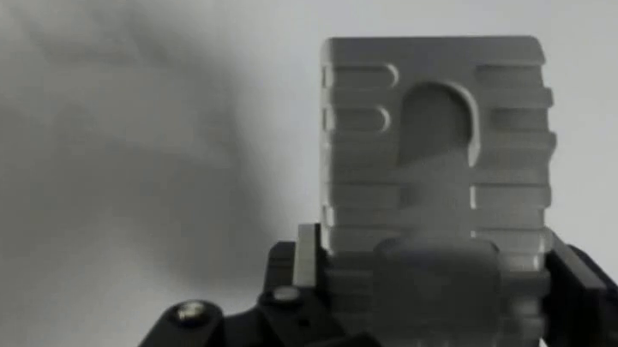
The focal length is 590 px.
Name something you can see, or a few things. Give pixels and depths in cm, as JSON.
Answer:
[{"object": "eraser", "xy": [438, 201], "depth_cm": 14.1}]

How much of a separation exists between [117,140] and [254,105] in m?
0.098

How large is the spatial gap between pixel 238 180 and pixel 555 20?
29.5 cm

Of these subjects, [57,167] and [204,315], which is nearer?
[204,315]

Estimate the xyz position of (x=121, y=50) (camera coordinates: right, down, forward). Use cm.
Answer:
(-14.0, -9.1, 44.0)

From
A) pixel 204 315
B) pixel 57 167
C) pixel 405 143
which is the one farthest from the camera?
pixel 57 167

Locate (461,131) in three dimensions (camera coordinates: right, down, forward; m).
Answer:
(0.036, -0.010, 0.140)

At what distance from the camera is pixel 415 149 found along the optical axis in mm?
140

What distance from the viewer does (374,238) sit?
141 mm

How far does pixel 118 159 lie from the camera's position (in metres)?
0.397

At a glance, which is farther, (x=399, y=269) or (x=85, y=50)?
(x=85, y=50)

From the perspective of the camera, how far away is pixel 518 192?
140 millimetres

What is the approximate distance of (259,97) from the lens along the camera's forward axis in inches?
16.93

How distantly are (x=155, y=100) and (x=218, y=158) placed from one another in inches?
2.61

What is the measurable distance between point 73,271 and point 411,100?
0.287 m

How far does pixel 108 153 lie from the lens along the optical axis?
399 millimetres

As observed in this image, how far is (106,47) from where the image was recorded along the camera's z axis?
44.0 cm

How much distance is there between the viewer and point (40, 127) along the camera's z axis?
15.90 inches
